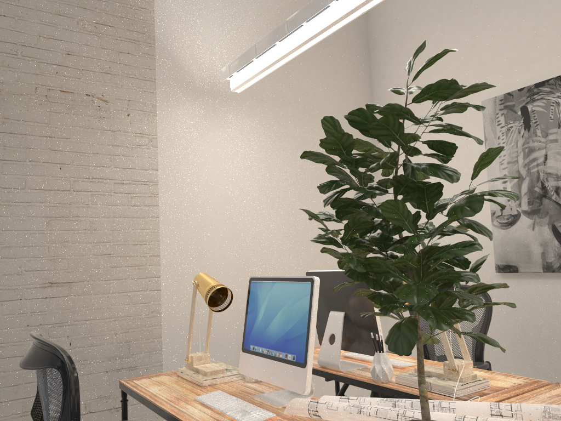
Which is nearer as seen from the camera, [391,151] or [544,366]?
[544,366]

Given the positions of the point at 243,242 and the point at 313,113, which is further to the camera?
the point at 313,113

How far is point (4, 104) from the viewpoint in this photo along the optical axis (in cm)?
269

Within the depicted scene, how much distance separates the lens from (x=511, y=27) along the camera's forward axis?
3236 mm

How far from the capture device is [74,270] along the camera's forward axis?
2.80 meters

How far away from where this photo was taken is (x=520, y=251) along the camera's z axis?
3.12 m

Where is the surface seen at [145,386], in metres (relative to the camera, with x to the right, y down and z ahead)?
(-0.62, 0.77, 2.23)

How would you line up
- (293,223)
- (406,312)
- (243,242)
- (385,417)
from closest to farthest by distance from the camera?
(385,417), (243,242), (293,223), (406,312)

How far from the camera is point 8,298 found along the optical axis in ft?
8.56

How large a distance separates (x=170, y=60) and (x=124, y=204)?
1036mm

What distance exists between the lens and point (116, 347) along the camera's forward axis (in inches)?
114

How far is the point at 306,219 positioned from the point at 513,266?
1482 mm

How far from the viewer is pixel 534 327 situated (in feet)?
10.1

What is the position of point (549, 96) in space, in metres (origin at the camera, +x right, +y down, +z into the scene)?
(1.65, -0.75, 2.98)

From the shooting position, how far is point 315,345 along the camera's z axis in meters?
3.71

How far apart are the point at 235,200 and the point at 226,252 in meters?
0.38

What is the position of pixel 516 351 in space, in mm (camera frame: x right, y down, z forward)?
(1548, 875, 3182)

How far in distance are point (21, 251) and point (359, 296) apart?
184cm

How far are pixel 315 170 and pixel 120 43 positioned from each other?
1681 mm

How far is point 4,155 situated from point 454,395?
2538mm

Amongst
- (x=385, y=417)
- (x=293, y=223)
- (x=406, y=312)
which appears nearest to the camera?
(x=385, y=417)

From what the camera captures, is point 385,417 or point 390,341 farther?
point 385,417

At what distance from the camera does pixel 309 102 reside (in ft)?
12.8
